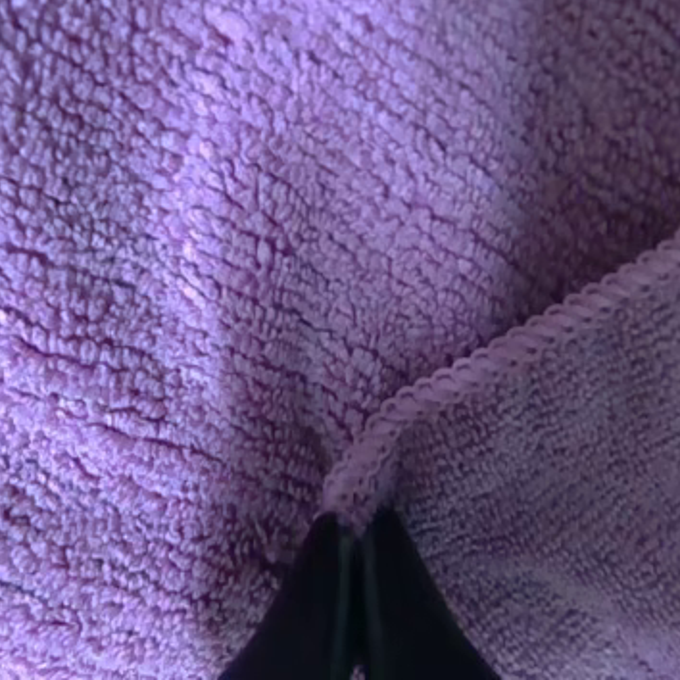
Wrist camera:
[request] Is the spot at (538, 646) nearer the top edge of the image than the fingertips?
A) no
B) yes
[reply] A
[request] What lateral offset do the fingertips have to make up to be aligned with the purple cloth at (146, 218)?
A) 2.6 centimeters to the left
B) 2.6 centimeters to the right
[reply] A
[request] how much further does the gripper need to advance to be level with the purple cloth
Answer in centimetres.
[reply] 0.7 centimeters.
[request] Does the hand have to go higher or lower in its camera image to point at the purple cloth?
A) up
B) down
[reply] A
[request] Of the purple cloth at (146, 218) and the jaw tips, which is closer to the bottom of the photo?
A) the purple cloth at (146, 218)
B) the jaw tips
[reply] B
